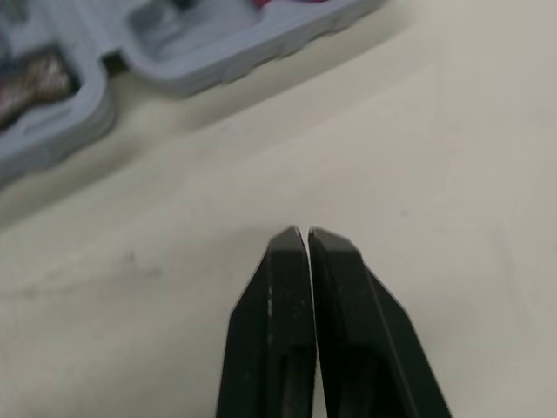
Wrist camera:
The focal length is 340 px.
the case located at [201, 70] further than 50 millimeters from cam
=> Yep
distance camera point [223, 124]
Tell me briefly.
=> Looking through the camera, point [223, 124] is about 127 millimeters away.
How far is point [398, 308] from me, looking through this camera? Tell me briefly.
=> The range from the camera to point [398, 308] is 66 millimeters.
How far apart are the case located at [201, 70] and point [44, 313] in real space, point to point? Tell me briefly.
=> The direct distance between the case located at [201, 70] and point [44, 313] works out to 98 millimeters.
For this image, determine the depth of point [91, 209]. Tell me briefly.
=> From where the picture was taken, point [91, 209] is about 117 millimeters away.
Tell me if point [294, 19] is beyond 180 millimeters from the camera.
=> Nope
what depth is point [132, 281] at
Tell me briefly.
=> Along the camera's viewing axis, point [132, 281] is 115 millimeters out.
